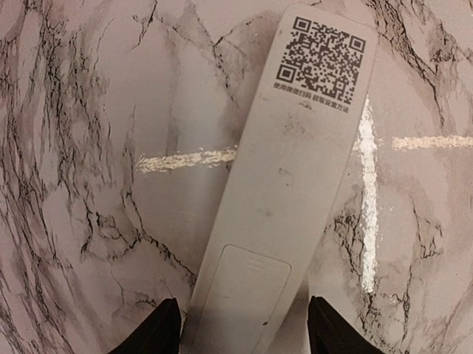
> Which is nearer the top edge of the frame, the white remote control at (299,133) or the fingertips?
the white remote control at (299,133)
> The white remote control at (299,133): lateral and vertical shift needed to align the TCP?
right 1.7 cm, up 7.0 cm
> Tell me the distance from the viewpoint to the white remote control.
about 7.3 cm
